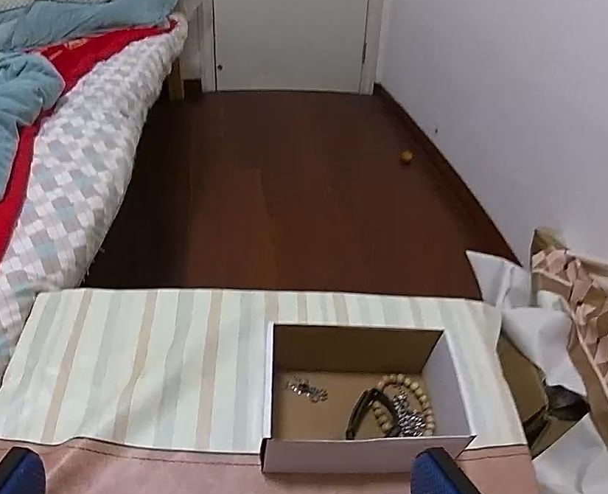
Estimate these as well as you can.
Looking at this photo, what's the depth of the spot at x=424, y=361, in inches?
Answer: Its depth is about 18.1 inches.
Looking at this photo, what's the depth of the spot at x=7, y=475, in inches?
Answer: Depth: 3.0 inches.
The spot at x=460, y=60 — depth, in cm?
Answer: It's about 154.6 centimeters away.
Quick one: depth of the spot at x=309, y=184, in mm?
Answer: Estimated at 1620 millimeters.
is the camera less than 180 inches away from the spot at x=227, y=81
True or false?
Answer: True
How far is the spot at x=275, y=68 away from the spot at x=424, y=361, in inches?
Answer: Close to 85.7 inches.
